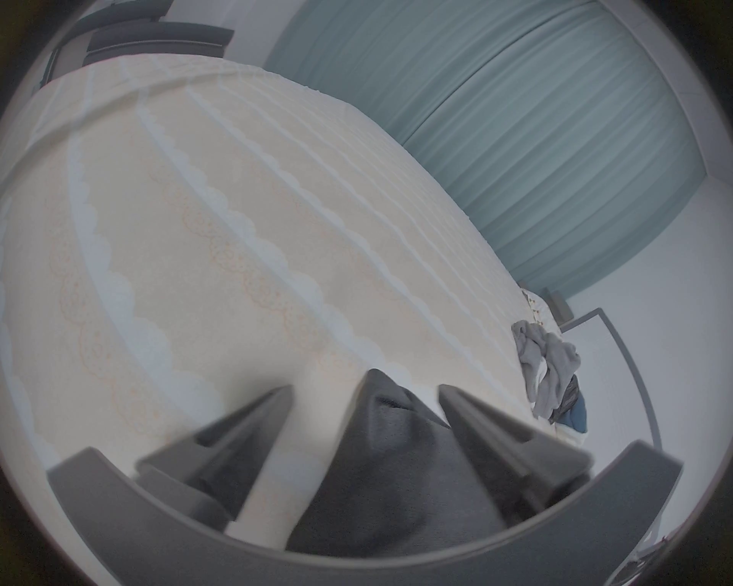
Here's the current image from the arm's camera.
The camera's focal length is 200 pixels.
Query: What depth would a depth sensor at the camera report for the point at 519,248?
Result: 117.5 centimeters
Query: What depth would a depth sensor at the camera report for the point at 463,127?
Result: 92.7 centimeters
Query: What depth would a depth sensor at the camera report for the point at 304,459?
Result: 6.9 centimeters
Query: What depth would a depth sensor at the camera report for the point at 312,169?
Result: 19.1 centimeters
Query: What depth would a depth sensor at the camera report for the point at 365,393?
Result: 10.2 centimeters
Query: What depth would a depth sensor at the camera report for the point at 435,320?
Result: 19.1 centimeters
Query: Distance of the point at 238,222 from the lens?
Result: 10.7 centimeters
Query: From the point at 519,248, how far is the point at 365,393?
Result: 157.0 centimeters
